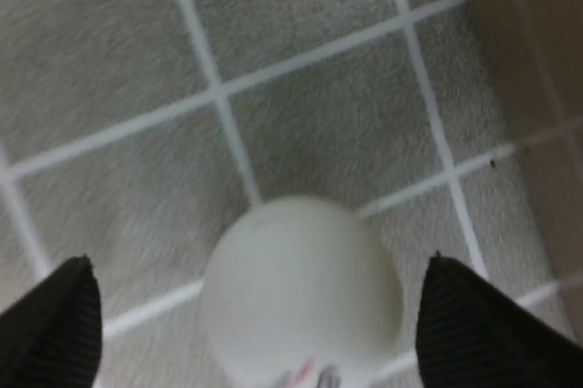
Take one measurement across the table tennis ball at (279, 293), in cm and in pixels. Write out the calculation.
True size ≈ 3.8 cm
Edge pixels: (201, 293), (402, 293)
Size in the image = 402 - 201 = 201 px
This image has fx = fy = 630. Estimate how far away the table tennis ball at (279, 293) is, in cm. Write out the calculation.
Depth = focal length * true size / size in the image = 630 * 3.8 / 201 = 11.9 cm
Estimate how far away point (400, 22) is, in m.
0.148
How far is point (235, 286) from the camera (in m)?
0.113
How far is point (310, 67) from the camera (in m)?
0.144
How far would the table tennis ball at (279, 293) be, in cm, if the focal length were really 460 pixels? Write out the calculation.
Depth = focal length * true size / size in the image = 460 * 3.8 / 201 = 8.7 cm
